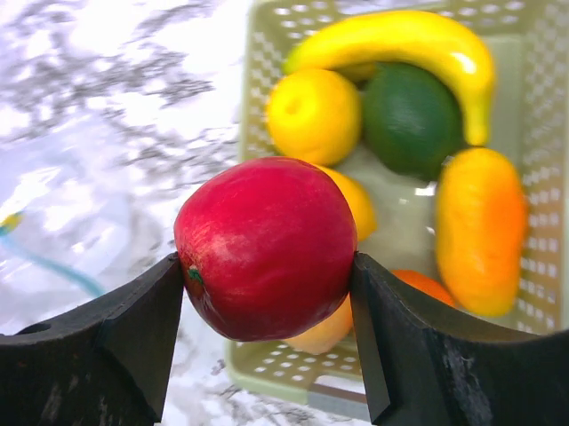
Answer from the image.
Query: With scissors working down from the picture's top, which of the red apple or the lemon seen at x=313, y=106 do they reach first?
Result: the lemon
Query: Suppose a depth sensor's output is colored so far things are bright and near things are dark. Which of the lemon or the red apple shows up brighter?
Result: the lemon
